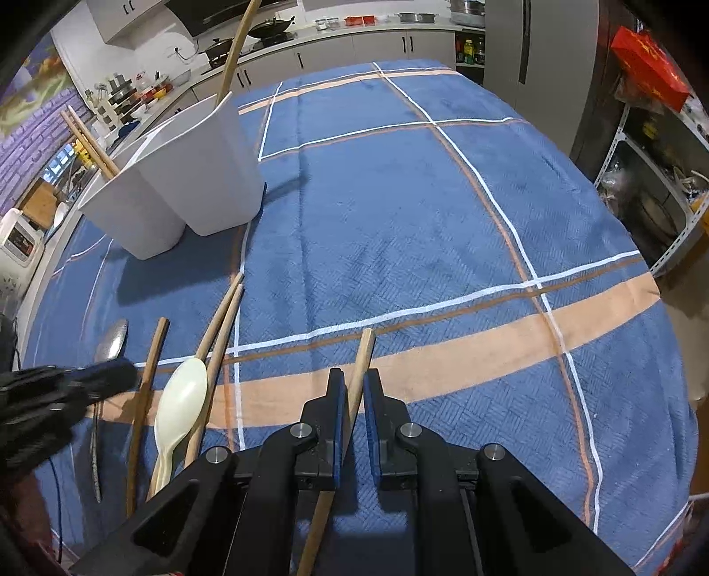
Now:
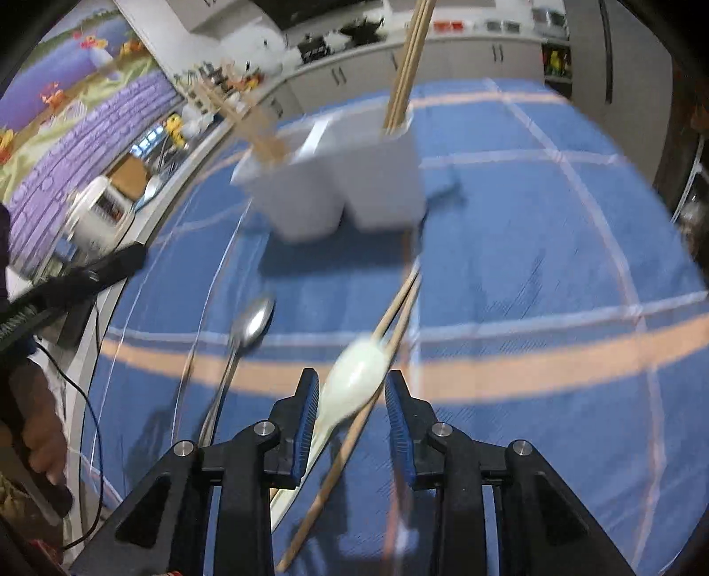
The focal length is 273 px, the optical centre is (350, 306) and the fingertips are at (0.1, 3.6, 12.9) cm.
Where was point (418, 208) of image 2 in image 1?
[253, 202]
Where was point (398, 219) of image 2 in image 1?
[229, 218]
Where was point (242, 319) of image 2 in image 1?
[102, 350]
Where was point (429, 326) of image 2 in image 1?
[250, 337]
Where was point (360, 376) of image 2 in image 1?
[187, 399]
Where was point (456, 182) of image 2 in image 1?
[303, 169]
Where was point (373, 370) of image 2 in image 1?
[198, 390]
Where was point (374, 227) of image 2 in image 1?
[209, 230]
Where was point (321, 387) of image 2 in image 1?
[155, 414]
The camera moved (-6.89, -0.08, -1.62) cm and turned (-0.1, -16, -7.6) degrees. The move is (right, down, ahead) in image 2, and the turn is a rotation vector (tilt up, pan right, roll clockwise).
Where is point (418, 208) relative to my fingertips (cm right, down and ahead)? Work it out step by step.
Match in image 1: (253, 202)
Lens distortion: too large to triangulate
Estimated depth ~ 20.9 cm
Right of the camera ~ 5.6 cm
Down from the camera ~ -8.1 cm
From the fingertips = (right, down, depth) - fingertips = (5.6, -8.1, 20.9) - (0.1, 3.6, 12.9) = (5.5, -11.7, 8.0) cm
Between the fingers? no
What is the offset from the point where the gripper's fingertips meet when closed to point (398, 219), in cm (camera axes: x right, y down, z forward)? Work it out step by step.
Match in image 1: (229, 218)
Lens distortion: too large to triangulate
Estimated depth ~ 21.5 cm
Right of the camera ~ 4.0 cm
Down from the camera ~ -7.2 cm
From the fingertips = (right, down, depth) - fingertips = (4.0, -7.2, 21.5) - (0.1, 3.6, 12.9) = (3.9, -10.8, 8.6) cm
Between the fingers? no
